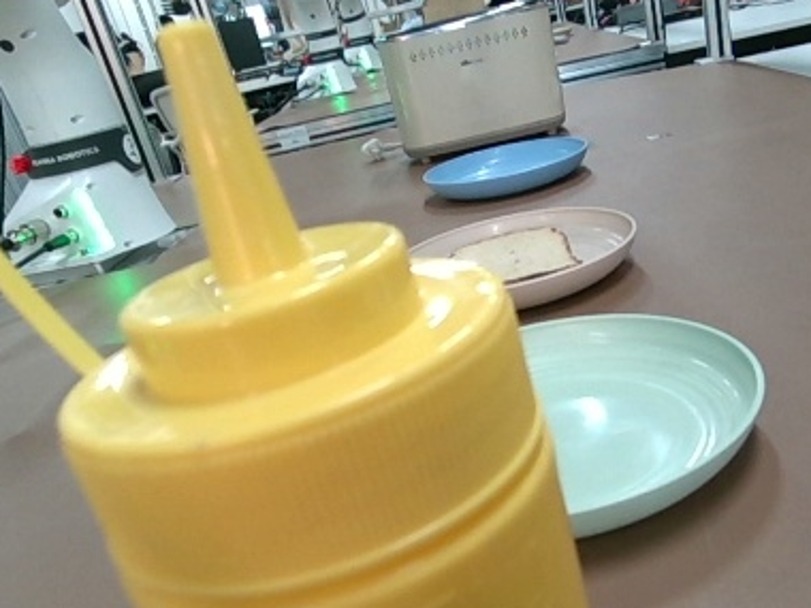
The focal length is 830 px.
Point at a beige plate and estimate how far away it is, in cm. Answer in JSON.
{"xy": [590, 257], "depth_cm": 62.3}
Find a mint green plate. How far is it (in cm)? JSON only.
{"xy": [654, 406], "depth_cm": 40.4}
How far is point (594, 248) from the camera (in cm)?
63.9
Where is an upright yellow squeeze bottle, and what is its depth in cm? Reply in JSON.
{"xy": [366, 589], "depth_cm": 9.2}
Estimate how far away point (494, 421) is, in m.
0.10
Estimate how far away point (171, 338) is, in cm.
9.3
